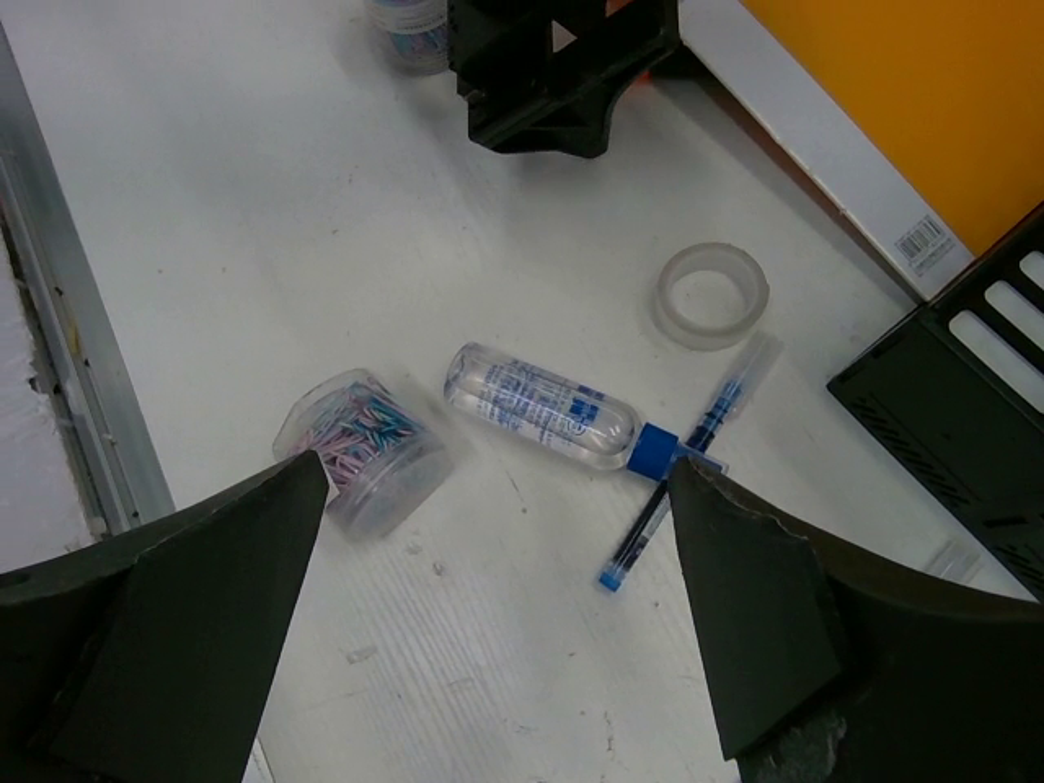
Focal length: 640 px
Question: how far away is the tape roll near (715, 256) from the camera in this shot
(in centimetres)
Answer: Roughly 31.2 centimetres.

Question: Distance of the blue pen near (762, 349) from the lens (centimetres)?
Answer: It's roughly 30.8 centimetres from the lens.

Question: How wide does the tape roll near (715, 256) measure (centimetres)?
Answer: About 5.0 centimetres.

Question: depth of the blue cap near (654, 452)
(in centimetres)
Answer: The blue cap near (654, 452) sits about 27.4 centimetres away.

